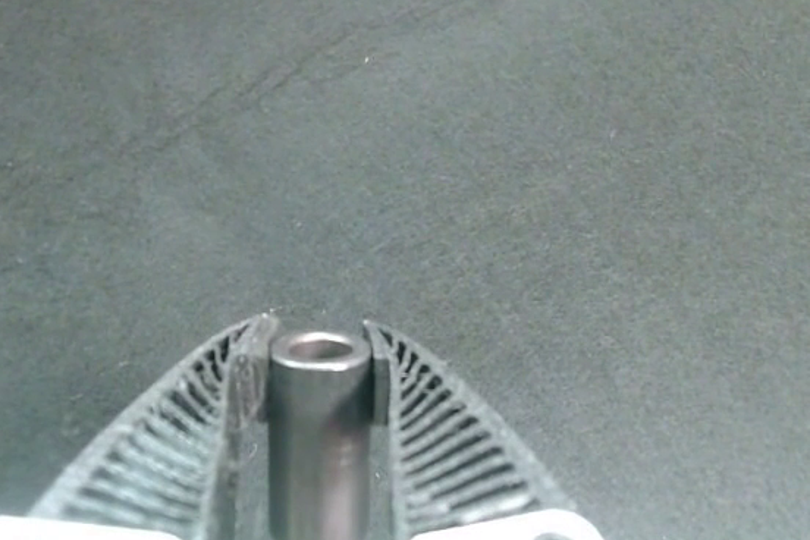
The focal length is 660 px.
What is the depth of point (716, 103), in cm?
25.9
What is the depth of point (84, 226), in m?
0.22
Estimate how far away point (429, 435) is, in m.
0.10
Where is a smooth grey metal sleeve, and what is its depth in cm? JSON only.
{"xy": [319, 370], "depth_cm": 12.0}
